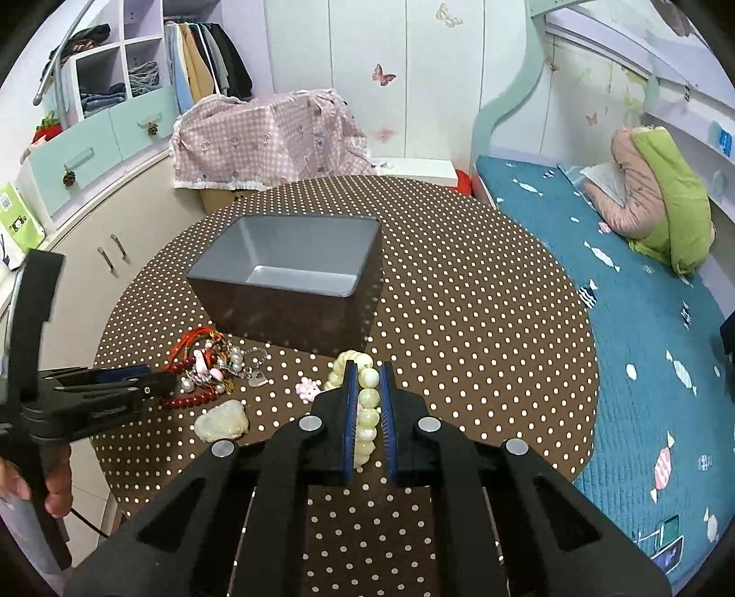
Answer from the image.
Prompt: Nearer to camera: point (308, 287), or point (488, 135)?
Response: Between point (308, 287) and point (488, 135), the one that comes first in depth is point (308, 287).

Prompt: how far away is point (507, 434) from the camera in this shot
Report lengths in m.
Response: The image puts point (507, 434) at a depth of 0.158 m.

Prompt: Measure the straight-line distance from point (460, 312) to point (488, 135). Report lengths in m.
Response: The distance of point (460, 312) from point (488, 135) is about 1.462 m.

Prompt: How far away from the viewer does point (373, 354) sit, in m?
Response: The depth of point (373, 354) is 0.215 m.

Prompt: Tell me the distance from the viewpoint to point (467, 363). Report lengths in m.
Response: The camera is separated from point (467, 363) by 0.203 m.

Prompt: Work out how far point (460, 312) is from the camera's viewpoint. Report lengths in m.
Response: From the look of it, point (460, 312) is 0.238 m from the camera.

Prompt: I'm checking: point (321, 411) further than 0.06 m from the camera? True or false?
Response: true

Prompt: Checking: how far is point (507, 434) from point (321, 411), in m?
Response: The direct distance between point (507, 434) and point (321, 411) works out to 0.143 m.

